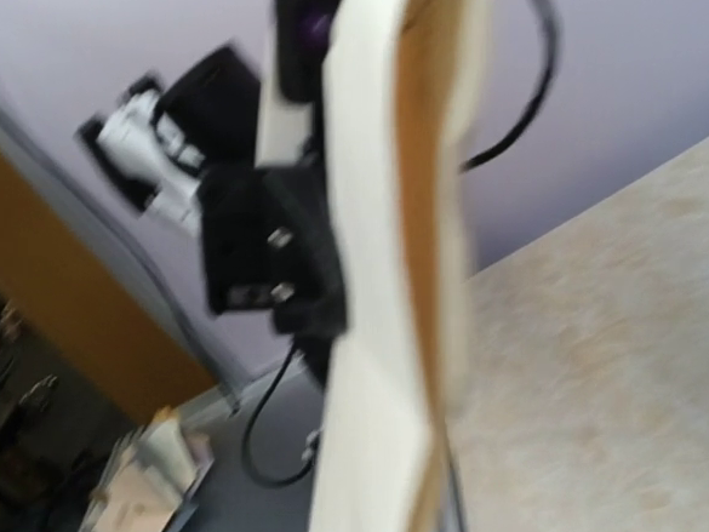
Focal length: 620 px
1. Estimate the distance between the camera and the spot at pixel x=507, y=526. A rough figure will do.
0.4 m
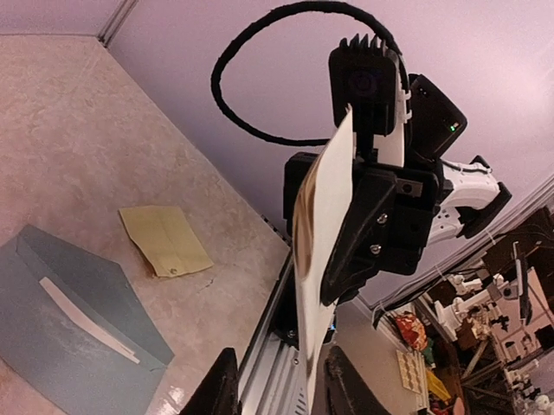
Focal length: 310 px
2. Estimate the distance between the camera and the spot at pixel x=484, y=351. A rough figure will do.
2.7 m
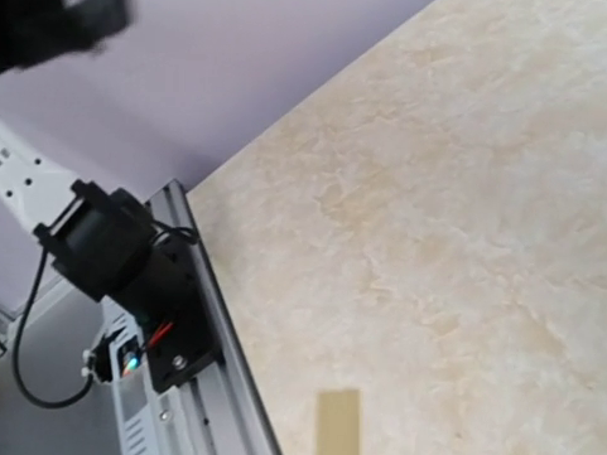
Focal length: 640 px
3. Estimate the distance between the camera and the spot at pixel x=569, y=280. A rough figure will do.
0.4 m
